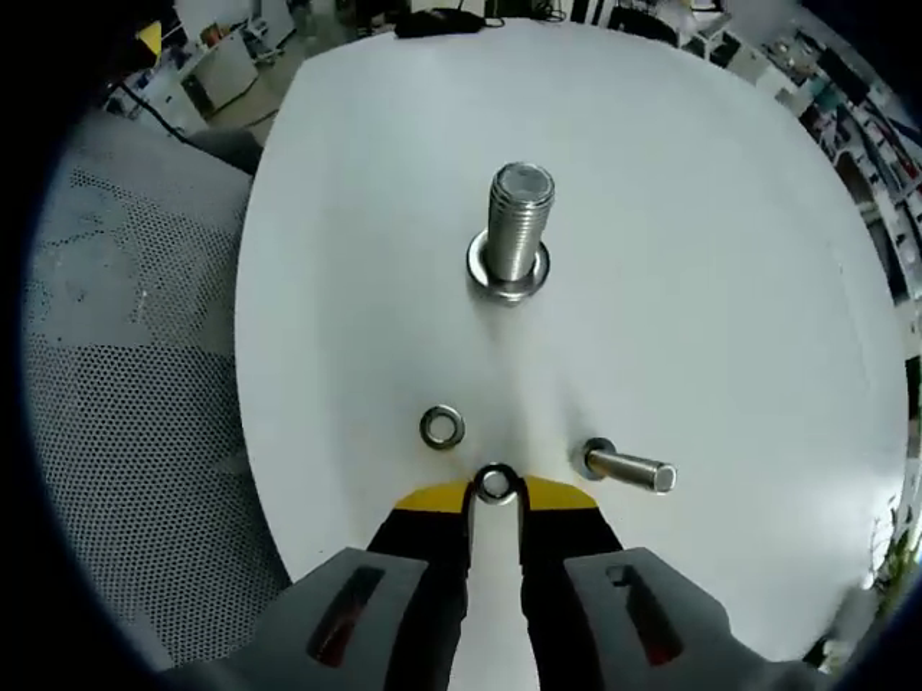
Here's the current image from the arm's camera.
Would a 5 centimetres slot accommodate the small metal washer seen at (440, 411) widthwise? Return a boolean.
true
